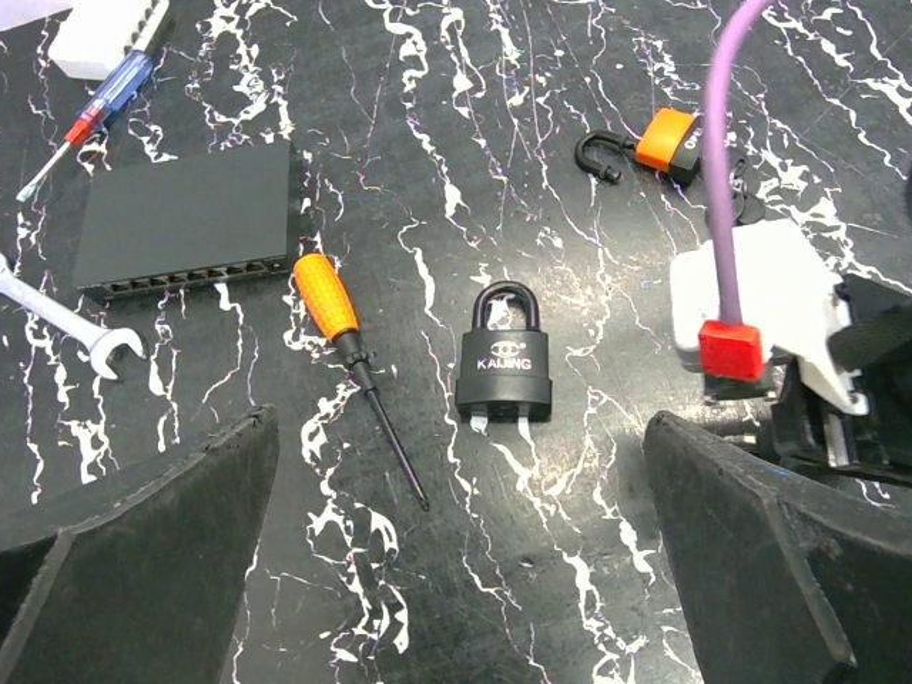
Question: If motion from the orange-and-black lock located at (667, 148)'s position to the wrench located at (100, 341)'s position continued one more equal step, would it end up to the right or left of the wrench located at (100, 341)?
A: right B: left
Answer: B

Question: Which direction should the dark padlock located at (503, 385) be nudged, right or left, to bring it sideways toward the wrench located at (100, 341) in the picture?
A: right B: left
Answer: B

Question: Moving the orange-and-black lock located at (667, 148) which way, right or left, would make it less off-centre in the picture?
A: right B: left
Answer: B

Question: Suppose a detector swapped the horizontal pixel positions of the dark padlock located at (503, 385) and the orange-handled screwdriver located at (322, 291), with x growing rightward. Would the x-value it gives the orange-handled screwdriver located at (322, 291) be too large or too small?
A: too large B: too small
Answer: A

Question: Turning the photo 90 degrees so its right edge becomes the bottom, would the orange-handled screwdriver located at (322, 291) be below or above the gripper?
A: below B: above
Answer: B

